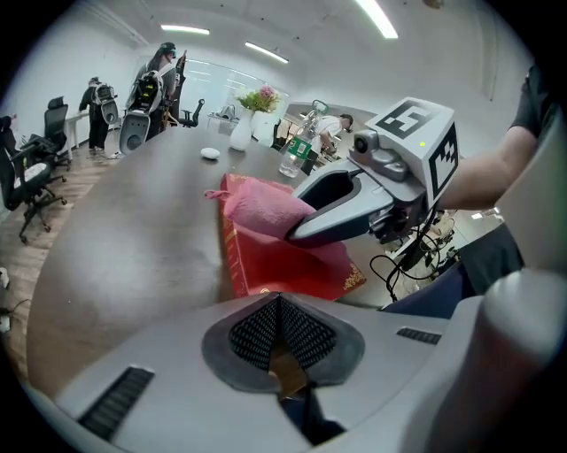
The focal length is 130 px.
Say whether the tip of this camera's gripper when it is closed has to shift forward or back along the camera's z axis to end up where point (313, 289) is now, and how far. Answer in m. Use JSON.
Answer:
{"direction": "forward", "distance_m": 0.023}

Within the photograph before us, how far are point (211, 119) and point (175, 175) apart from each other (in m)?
4.280

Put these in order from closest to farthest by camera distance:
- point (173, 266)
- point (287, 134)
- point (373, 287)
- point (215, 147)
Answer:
1. point (173, 266)
2. point (373, 287)
3. point (215, 147)
4. point (287, 134)

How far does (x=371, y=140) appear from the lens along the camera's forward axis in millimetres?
99

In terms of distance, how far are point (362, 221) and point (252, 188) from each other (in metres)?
0.095

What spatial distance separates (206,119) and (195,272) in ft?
15.475

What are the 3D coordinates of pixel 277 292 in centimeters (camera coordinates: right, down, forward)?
(-0.3, 5.8, 11.0)

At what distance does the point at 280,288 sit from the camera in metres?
0.122

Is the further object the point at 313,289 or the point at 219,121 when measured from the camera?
the point at 219,121

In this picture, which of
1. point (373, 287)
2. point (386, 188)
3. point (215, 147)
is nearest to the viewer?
point (386, 188)

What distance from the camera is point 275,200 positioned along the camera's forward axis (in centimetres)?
10.9

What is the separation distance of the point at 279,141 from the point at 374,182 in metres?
3.242

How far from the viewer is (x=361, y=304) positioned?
8.09 inches

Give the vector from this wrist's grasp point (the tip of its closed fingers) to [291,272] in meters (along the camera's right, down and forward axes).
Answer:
(0.003, -0.002, 0.031)

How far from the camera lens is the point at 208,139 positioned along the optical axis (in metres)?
0.581

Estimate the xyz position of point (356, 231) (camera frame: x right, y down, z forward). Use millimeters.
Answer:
(69, 5, 113)

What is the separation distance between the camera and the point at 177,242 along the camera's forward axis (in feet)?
0.506

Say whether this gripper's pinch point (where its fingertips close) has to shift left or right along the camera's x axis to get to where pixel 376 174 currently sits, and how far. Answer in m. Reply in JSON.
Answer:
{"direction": "right", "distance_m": 0.080}

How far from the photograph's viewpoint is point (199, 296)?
0.402 feet

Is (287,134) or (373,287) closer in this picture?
(373,287)

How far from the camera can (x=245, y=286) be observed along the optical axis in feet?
0.366

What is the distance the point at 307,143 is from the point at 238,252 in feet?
1.696

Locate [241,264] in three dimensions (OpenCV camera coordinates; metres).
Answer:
(-0.039, 0.038, 0.126)

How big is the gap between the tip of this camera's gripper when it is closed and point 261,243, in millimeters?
64

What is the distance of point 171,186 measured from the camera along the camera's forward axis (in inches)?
8.92

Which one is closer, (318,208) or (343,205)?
(343,205)

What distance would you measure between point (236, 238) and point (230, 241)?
11mm
